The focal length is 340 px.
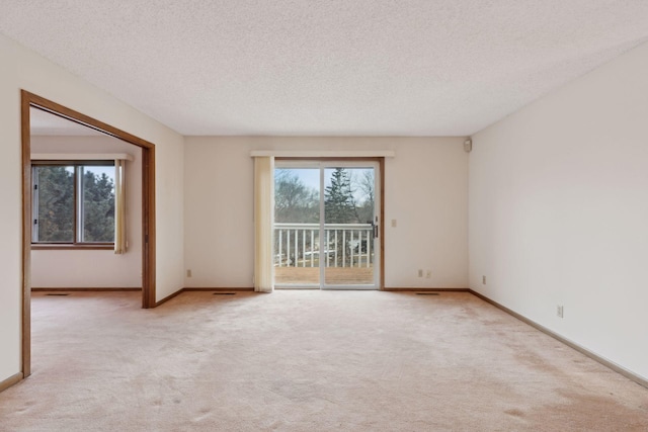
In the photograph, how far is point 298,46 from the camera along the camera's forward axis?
2.27 metres

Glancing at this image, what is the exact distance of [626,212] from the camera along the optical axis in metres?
2.36

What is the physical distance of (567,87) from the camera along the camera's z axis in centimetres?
293

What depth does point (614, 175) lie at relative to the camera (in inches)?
96.8

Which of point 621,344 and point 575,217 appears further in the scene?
point 575,217

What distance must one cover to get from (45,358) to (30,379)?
0.40 meters

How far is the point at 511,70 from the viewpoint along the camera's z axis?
2.66 meters

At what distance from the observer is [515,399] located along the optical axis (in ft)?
6.76

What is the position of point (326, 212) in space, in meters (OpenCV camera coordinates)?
(0.04, -0.05, 5.04)

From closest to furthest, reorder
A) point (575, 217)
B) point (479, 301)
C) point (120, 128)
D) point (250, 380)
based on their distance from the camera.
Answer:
point (250, 380) < point (575, 217) < point (120, 128) < point (479, 301)

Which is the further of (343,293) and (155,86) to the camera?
(343,293)

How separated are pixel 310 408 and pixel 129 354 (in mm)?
1678

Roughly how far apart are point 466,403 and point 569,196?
6.64 ft

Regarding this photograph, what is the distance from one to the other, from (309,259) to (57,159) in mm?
4070

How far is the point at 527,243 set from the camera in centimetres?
352

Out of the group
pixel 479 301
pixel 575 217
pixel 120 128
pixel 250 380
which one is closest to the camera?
pixel 250 380

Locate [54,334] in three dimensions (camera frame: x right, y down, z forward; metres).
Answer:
(-2.56, 1.12, 3.18)

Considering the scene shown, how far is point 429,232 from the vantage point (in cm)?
492

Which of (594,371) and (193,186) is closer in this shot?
(594,371)

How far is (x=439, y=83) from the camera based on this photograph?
9.61ft

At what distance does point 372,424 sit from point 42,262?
5.38 m

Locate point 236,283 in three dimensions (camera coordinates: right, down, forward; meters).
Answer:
(-1.29, 1.00, 4.94)

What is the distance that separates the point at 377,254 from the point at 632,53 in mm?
3419
